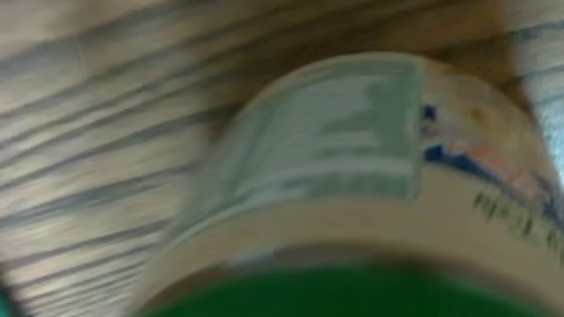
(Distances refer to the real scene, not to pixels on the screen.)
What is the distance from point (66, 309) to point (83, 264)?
14 millimetres

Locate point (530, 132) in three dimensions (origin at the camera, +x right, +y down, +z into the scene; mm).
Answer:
(43, -4, 110)

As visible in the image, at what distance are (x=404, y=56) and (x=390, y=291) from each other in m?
0.060

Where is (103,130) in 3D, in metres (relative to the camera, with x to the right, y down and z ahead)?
(-0.033, -0.006, 0.136)

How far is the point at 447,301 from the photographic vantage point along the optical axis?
0.201 ft

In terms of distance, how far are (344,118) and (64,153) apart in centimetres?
7.1

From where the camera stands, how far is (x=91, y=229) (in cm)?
14.8

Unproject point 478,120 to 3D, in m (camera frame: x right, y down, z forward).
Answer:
(0.029, -0.005, 0.093)

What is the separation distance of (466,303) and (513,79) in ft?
0.214

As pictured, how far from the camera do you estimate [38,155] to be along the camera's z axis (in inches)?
5.56

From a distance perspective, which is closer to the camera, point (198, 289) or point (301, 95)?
point (198, 289)

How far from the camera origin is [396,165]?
78 millimetres

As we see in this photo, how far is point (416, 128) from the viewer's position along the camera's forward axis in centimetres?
8.6

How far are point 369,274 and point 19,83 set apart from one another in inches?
3.69

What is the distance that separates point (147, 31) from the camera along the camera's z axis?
0.124 metres

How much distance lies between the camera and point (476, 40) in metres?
0.113

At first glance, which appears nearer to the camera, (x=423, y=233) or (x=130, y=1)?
(x=423, y=233)

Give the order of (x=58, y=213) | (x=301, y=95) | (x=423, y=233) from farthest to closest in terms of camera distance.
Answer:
(x=58, y=213), (x=301, y=95), (x=423, y=233)

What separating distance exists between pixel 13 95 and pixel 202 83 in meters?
0.037

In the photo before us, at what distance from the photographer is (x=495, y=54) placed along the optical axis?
0.114 m

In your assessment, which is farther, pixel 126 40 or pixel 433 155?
pixel 126 40

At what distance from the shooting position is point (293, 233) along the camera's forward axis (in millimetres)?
71

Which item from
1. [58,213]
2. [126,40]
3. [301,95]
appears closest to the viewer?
[301,95]
